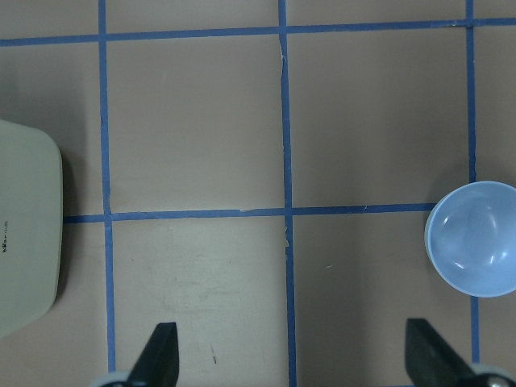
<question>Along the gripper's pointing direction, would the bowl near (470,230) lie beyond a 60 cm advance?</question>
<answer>Nope</answer>
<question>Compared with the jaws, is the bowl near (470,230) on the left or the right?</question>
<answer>right</answer>
